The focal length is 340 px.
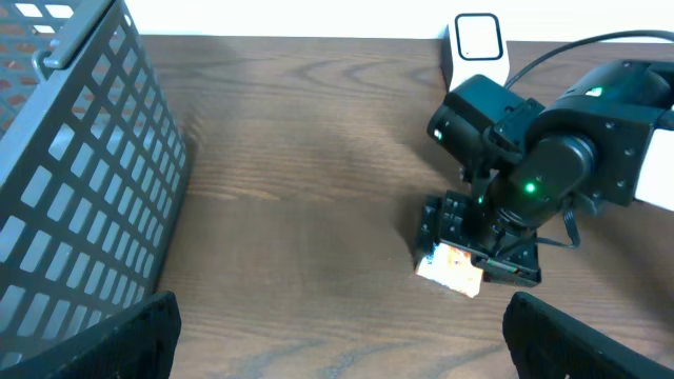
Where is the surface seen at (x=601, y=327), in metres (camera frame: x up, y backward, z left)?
(-0.164, -0.401, -0.311)

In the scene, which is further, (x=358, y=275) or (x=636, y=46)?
(x=636, y=46)

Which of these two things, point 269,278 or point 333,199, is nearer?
point 269,278

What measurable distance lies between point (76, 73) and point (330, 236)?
0.313 meters

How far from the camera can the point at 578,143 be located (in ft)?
0.687

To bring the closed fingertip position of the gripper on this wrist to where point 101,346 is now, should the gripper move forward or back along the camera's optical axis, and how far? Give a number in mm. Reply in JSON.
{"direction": "back", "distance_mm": 27}

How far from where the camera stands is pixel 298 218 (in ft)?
1.526

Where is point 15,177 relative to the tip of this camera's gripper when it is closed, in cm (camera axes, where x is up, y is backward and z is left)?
(4.1, -9.5, 18.2)

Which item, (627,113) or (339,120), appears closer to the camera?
(627,113)

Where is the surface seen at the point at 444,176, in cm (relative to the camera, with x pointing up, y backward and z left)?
(2.0, -49.9, -15.3)

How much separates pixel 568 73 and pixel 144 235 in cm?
70.7

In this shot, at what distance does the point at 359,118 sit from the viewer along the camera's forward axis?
1.803 ft

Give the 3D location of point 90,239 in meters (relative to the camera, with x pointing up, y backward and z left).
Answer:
(-0.040, -0.273, 0.202)

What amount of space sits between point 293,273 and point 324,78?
341 millimetres

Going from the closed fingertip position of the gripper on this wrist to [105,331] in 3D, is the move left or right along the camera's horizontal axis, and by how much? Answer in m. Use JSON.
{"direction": "left", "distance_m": 0.048}

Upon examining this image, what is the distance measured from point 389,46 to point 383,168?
0.268 meters

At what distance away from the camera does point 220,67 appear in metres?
0.604

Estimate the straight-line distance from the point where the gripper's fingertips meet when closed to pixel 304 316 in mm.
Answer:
334

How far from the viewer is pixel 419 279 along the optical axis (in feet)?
1.402

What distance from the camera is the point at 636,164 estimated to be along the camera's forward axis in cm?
19.4

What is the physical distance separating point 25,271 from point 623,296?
1.947 feet

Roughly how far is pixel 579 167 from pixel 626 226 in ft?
1.165

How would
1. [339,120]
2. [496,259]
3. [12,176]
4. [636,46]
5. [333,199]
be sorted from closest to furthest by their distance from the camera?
[12,176]
[496,259]
[333,199]
[339,120]
[636,46]

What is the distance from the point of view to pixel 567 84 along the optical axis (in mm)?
589

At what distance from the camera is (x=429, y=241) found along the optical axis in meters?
0.357

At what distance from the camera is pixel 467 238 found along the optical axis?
1.072 ft

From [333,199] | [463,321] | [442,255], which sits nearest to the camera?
[442,255]
